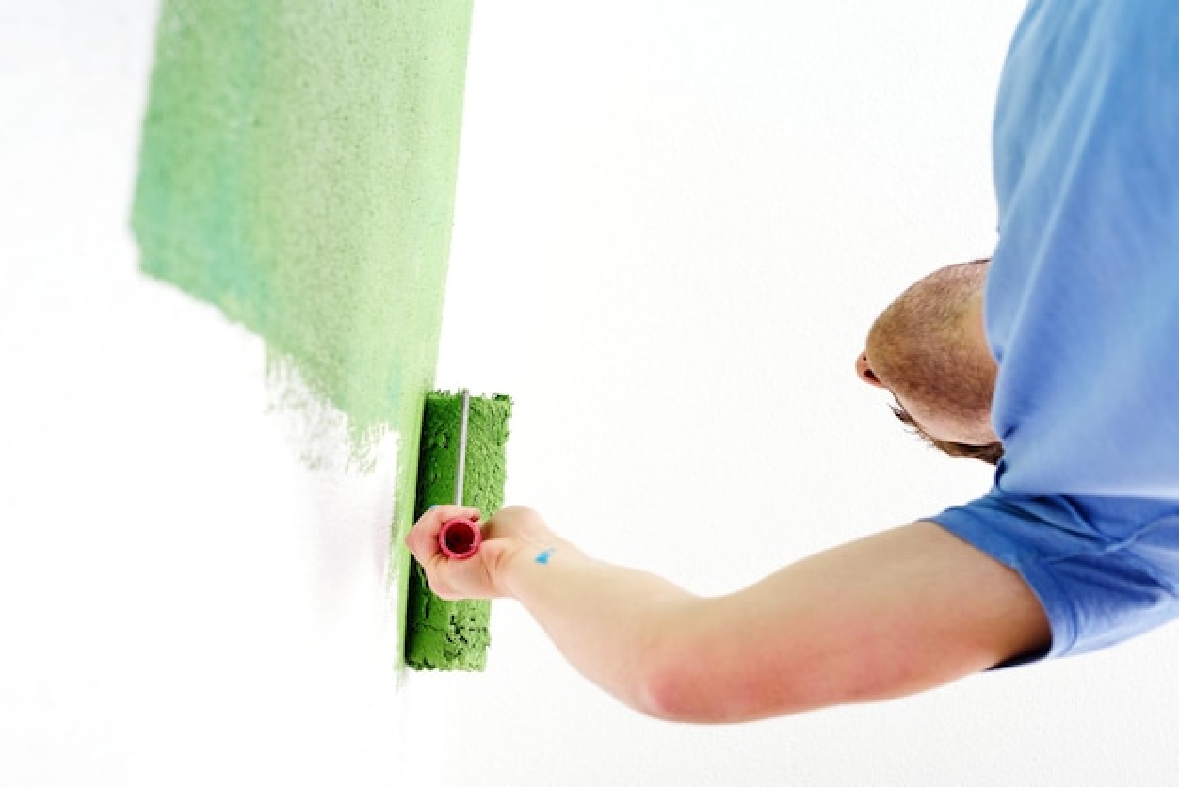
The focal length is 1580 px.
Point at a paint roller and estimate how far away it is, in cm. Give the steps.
Position in the image: (468, 484)
Endpoints: (441, 669), (468, 394)
Size in the image = √((468 − 441)² + (669 − 394)²) = 276 px
True size ≈ 24.0 cm
Distance from the camera = focal length × true size ÷ size in the image = 1580 × 24.0 ÷ 276 = 137.4 cm
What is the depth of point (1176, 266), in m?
0.820
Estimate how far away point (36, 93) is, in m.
0.615
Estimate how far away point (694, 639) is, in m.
0.893
